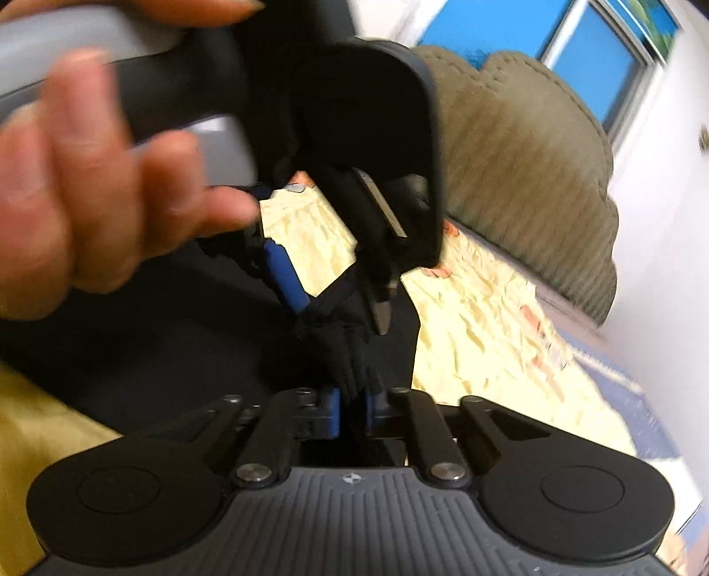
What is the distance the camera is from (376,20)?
0.900m

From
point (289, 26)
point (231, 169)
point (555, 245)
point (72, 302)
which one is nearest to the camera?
point (289, 26)

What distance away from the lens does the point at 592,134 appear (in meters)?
1.052

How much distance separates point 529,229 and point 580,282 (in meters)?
0.515

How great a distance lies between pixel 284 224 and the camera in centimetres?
31.5

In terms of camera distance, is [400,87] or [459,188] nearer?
[400,87]

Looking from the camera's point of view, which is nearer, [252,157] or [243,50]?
[243,50]

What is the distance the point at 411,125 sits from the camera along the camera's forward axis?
0.088 meters

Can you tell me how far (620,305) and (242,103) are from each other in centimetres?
225.8

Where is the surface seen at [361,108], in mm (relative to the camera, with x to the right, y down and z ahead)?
(3, -57, 89)

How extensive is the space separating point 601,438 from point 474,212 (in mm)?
1123

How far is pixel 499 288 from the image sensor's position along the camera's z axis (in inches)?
21.07

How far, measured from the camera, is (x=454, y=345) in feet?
0.941

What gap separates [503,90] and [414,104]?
1290 mm

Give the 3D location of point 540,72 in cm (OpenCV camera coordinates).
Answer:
(75.0, -88.8, 93.5)

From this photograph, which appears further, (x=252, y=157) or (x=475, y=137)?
(x=475, y=137)

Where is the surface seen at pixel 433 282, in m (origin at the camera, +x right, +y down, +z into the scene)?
(0.097, -0.017, 0.387)

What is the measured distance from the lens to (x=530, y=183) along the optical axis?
118.4 centimetres

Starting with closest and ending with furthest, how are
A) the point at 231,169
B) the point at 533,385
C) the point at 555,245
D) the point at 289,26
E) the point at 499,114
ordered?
1. the point at 289,26
2. the point at 231,169
3. the point at 533,385
4. the point at 499,114
5. the point at 555,245

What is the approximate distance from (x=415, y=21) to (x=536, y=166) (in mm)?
758

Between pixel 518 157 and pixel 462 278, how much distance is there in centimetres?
99.1

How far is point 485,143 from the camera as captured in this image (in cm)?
110.5

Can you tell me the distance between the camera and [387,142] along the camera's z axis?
9.5 centimetres
